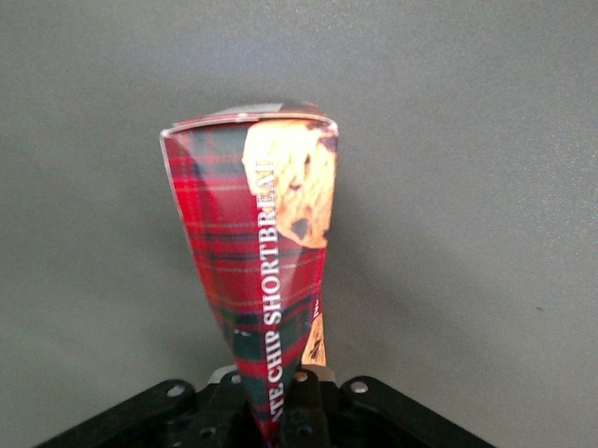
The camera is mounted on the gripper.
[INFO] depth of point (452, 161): 16.6cm
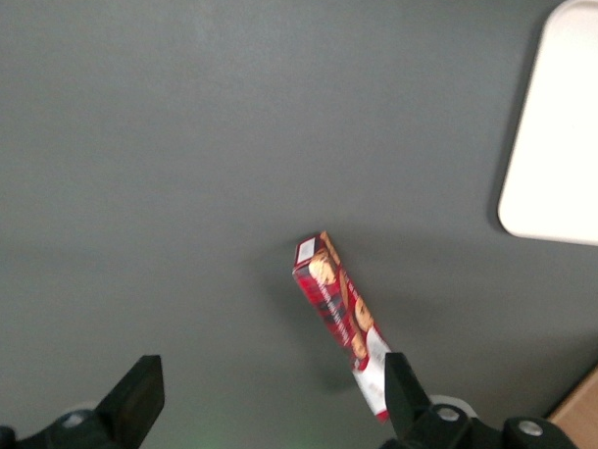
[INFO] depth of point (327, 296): 41.1cm
